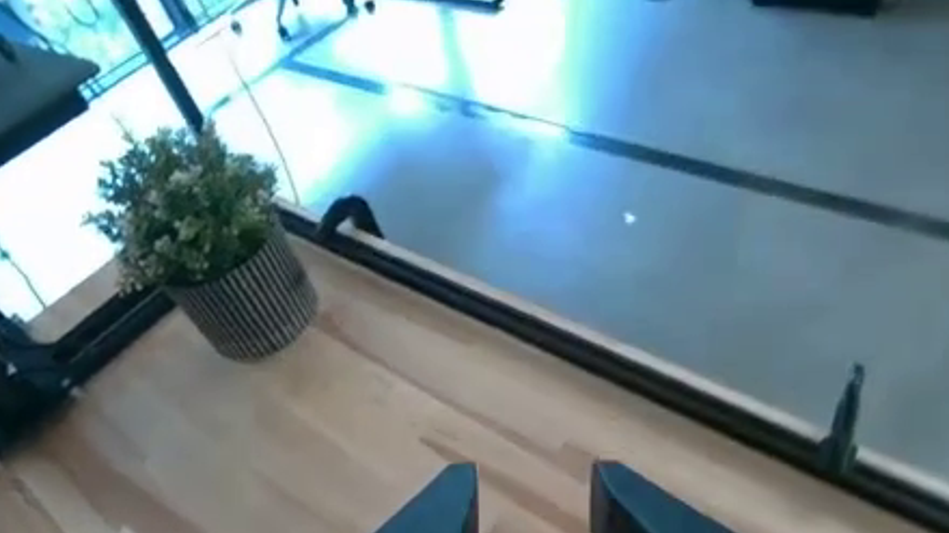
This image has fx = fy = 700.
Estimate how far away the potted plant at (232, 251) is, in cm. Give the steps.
Actual size ≈ 24.2 cm
Edge pixels: (103, 164), (316, 308)
Apparent size = √((316 − 103)² + (308 − 164)²) = 257 px
Distance from the camera = focal length × actual size / apparent size = 700 × 24.2 / 257 = 65.9 cm
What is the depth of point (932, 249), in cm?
170.0
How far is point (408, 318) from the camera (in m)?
0.74
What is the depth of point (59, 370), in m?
0.79
